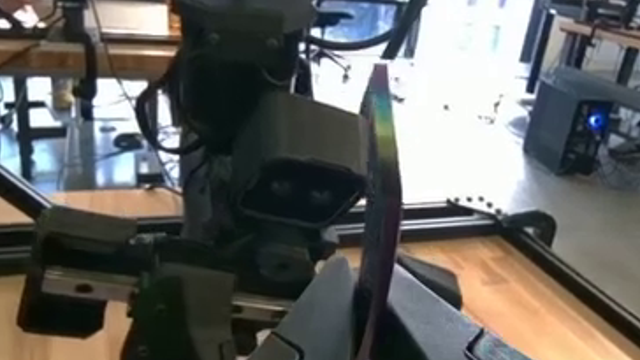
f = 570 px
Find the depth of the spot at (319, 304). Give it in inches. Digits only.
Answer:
3.3
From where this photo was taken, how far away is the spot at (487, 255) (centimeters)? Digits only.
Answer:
69.3
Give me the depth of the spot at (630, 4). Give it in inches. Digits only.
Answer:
138.3
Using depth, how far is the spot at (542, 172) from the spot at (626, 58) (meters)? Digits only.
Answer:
0.978
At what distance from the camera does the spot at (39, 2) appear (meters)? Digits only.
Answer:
1.576
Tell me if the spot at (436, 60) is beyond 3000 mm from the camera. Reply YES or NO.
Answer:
YES
